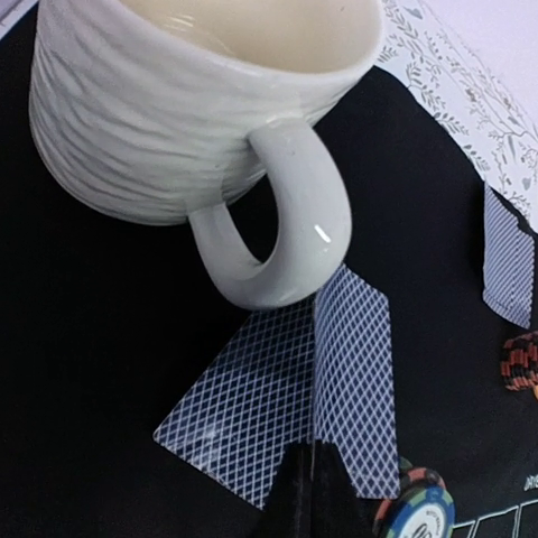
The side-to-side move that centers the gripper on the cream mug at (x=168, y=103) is 28 millimeters to the left.
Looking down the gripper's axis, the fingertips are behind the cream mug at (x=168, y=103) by 12 millimeters.
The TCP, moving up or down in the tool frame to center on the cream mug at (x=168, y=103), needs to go 87 millimeters up.
